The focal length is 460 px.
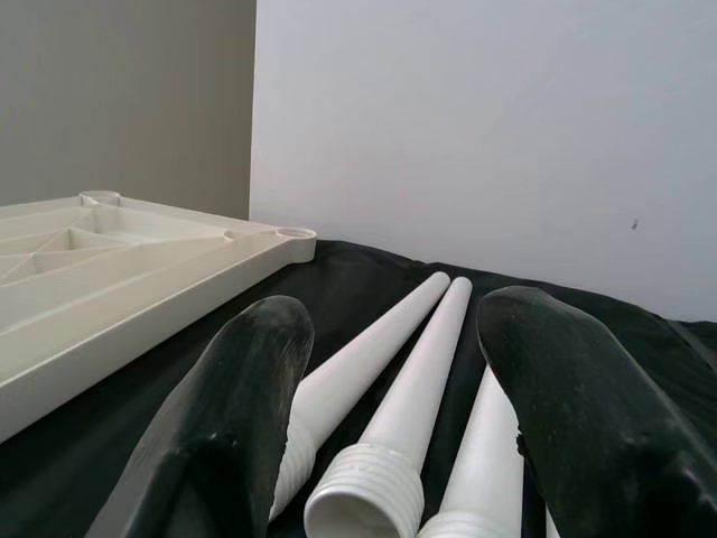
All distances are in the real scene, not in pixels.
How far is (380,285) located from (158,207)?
38.0cm

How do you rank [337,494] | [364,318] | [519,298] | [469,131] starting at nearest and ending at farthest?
[519,298]
[337,494]
[364,318]
[469,131]

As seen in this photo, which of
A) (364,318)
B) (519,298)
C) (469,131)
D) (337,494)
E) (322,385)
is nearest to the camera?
(519,298)

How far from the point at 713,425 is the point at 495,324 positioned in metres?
0.376

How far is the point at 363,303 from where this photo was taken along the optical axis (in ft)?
1.588

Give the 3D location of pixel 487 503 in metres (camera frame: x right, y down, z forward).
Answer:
(0.058, 0.106, 0.199)

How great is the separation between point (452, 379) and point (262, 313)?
0.282m

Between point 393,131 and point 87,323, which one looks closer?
point 87,323

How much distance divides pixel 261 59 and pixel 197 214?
0.823ft

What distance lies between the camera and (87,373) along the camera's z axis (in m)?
0.300

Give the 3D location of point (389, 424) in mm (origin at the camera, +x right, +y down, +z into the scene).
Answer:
(17, 87, 245)

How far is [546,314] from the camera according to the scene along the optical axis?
79 mm

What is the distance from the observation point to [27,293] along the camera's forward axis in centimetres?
37.4

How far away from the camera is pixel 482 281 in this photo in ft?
1.988

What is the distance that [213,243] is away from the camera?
1.868 ft

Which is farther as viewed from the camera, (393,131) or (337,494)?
(393,131)

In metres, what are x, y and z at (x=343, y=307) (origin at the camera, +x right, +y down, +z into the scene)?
(-0.015, 0.046, 0.468)

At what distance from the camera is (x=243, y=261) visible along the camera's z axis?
0.490 meters

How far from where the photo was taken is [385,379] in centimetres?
33.3

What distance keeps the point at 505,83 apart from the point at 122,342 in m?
0.522

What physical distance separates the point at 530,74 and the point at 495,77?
0.042m

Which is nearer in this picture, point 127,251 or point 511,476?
point 511,476

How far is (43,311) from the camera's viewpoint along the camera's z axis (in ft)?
1.156
